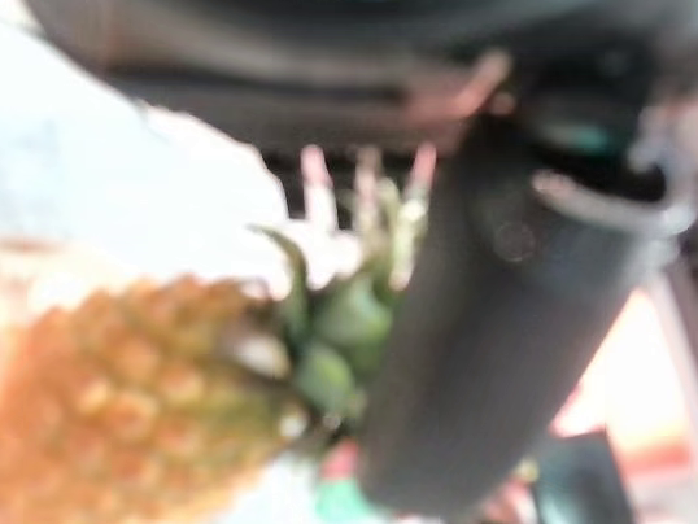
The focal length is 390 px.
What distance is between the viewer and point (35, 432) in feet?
0.374

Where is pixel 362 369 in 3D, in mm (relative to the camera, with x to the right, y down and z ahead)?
(4, 31, 114)

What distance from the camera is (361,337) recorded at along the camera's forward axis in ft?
0.369

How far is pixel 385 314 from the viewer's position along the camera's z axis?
11.1 cm

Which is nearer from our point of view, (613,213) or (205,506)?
(613,213)

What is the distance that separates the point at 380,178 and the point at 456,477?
0.076 m

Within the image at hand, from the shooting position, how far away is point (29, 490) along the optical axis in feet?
0.368

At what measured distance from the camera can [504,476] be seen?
0.229 feet

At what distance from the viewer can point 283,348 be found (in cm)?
12.1

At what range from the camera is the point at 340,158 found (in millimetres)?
111

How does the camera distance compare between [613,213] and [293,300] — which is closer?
[613,213]

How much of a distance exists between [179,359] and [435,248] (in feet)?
0.291

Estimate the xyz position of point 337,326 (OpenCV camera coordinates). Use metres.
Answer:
(-0.003, 0.019, 0.114)

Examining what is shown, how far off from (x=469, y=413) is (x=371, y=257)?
2.32 inches

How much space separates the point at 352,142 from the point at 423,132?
13 millimetres

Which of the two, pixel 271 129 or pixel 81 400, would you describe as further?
pixel 81 400

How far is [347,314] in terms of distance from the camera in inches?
4.42

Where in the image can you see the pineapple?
(108,407)
